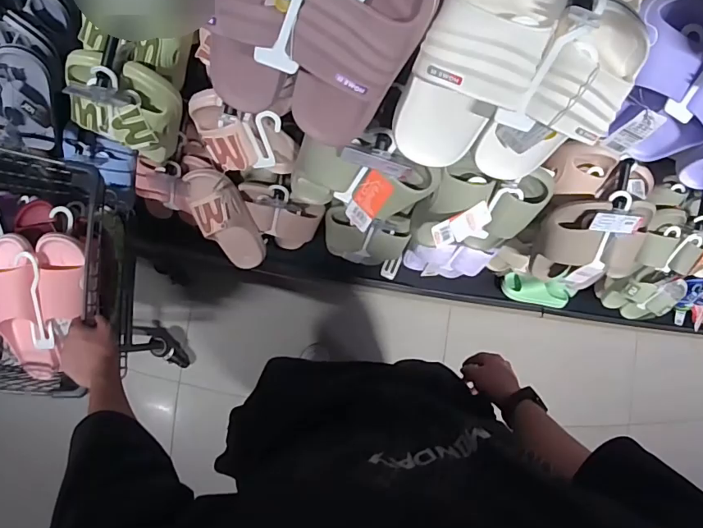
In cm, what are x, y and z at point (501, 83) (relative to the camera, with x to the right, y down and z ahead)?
(12.6, -15.2, 39.2)

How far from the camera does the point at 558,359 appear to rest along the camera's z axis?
5.387ft

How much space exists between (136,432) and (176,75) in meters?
0.542

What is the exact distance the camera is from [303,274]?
1.367 metres

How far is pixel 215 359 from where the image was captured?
1.376 m

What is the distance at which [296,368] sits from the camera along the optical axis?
0.694 m

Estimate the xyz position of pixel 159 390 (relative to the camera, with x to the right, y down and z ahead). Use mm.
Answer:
(-580, 390, 1404)

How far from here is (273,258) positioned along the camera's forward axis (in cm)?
130.3

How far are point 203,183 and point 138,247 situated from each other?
41.1cm

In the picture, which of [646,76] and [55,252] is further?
[55,252]

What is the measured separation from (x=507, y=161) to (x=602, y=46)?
17.3 centimetres

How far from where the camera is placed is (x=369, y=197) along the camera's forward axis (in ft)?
2.410

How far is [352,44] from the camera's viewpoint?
0.357 m

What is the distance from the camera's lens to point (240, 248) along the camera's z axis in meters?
1.073

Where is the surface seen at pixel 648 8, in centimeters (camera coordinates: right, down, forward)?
(29.4, -25.0, 38.9)

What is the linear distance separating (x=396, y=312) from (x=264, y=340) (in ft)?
1.346

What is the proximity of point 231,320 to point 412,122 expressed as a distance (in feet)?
3.457

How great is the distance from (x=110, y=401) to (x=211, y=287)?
0.836m

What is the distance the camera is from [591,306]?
1506mm
